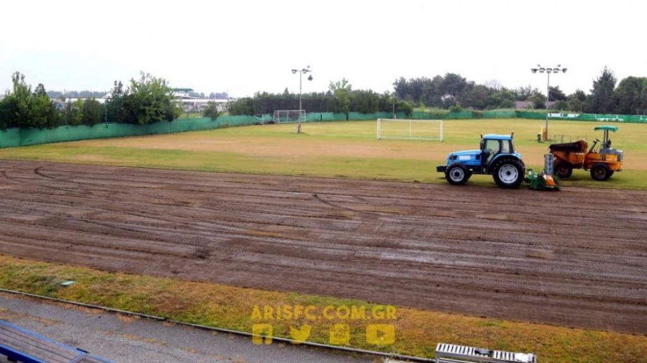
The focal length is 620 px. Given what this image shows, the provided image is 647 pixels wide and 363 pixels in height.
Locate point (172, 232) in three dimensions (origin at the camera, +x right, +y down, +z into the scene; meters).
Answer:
(-4.22, 1.41, 17.25)

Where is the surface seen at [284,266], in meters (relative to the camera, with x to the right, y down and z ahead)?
(-0.89, 1.93, 14.00)

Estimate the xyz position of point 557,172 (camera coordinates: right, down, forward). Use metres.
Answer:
(10.58, -0.40, 27.98)

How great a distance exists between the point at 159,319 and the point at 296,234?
6618mm

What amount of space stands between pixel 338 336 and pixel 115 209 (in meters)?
12.7

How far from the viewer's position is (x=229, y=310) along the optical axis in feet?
36.8

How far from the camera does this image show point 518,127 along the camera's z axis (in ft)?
244

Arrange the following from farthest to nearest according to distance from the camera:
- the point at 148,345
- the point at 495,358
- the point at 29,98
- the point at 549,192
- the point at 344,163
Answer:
the point at 29,98 → the point at 344,163 → the point at 549,192 → the point at 148,345 → the point at 495,358

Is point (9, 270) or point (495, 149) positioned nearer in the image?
point (9, 270)

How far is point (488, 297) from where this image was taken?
1197 cm

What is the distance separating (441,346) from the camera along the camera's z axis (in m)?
8.98

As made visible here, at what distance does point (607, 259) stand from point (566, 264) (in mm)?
1162

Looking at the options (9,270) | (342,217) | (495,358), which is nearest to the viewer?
(495,358)

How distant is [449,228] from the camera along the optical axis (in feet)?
58.9

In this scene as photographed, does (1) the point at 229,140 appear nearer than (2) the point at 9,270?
No

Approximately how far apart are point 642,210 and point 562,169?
295 inches

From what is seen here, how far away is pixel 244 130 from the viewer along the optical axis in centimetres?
6359

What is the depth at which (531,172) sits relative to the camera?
25234 mm

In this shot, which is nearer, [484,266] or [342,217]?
[484,266]

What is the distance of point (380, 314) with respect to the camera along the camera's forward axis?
10930 mm

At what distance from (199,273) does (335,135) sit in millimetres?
44450

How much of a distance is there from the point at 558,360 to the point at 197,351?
543 cm

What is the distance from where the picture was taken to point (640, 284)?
1275cm
